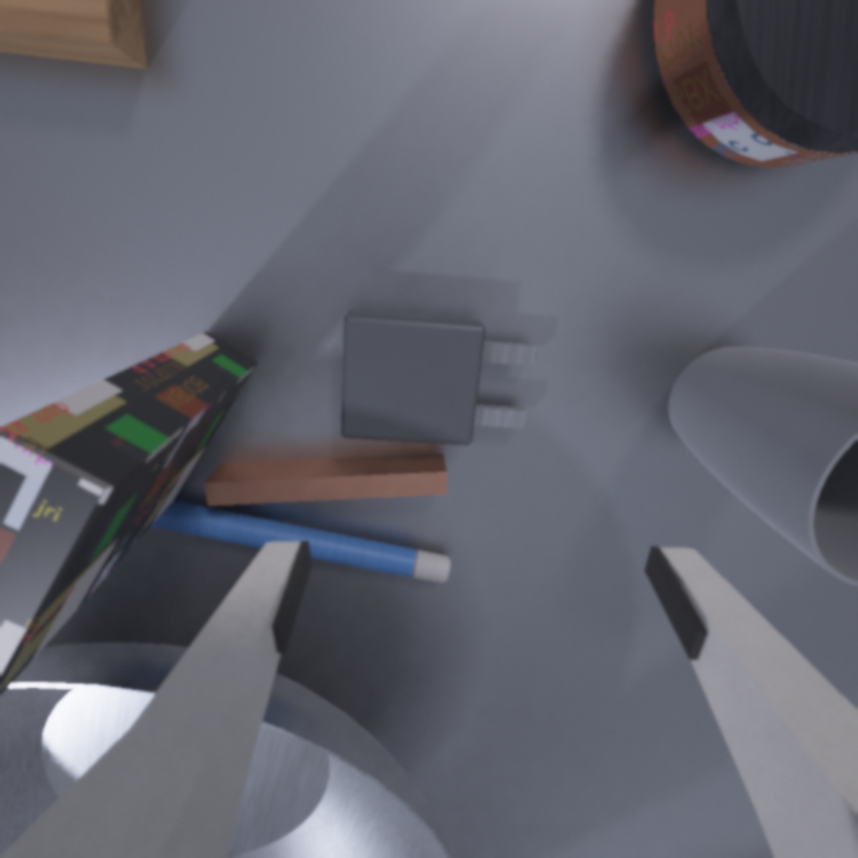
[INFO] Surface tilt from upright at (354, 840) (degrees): 50°
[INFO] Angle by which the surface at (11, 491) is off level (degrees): 0°
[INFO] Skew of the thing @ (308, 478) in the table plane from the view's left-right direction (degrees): 2°
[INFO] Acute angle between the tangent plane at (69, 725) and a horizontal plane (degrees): 0°
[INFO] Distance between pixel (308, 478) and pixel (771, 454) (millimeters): 133 millimetres
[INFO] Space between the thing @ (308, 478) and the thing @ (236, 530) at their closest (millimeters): 8 millimetres
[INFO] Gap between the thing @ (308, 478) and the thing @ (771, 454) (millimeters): 80 millimetres
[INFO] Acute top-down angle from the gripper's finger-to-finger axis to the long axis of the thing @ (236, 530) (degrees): 15°
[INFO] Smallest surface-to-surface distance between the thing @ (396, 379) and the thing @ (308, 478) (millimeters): 8 millimetres
